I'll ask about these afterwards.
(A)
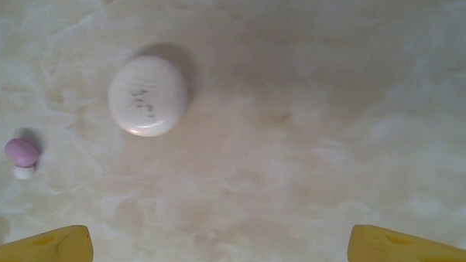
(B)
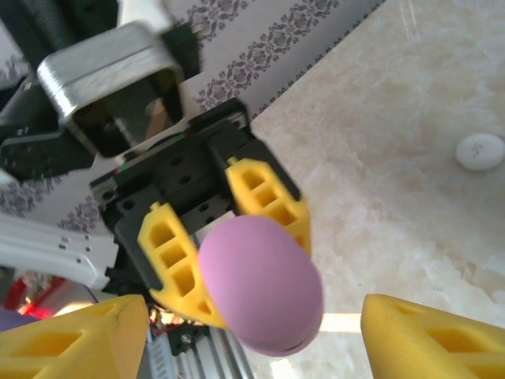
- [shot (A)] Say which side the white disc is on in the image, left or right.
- Left.
